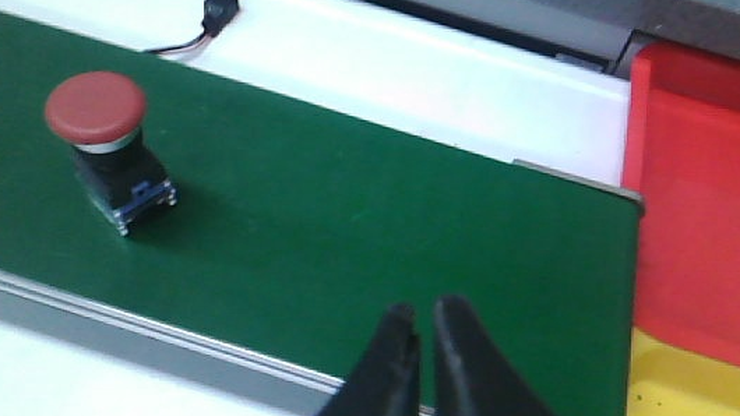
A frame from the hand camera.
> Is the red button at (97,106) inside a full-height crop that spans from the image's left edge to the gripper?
yes
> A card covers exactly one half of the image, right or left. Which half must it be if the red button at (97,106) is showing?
right
